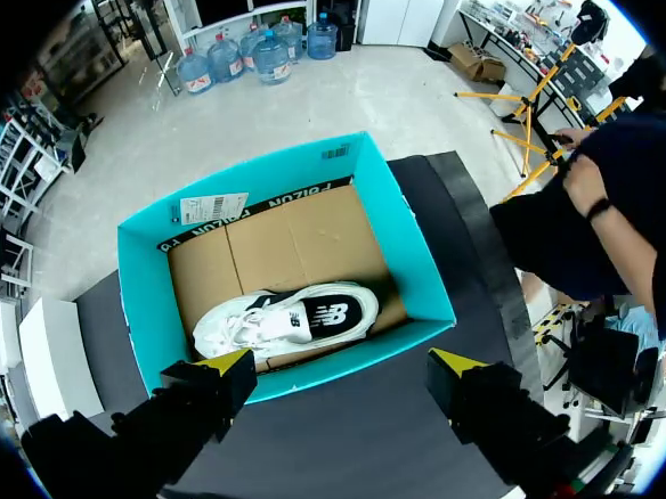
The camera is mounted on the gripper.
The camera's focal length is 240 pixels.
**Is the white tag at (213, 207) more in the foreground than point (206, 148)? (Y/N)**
Y.

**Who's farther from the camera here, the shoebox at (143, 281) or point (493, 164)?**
point (493, 164)

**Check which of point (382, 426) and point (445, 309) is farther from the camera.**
point (382, 426)

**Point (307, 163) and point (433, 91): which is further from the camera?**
point (433, 91)

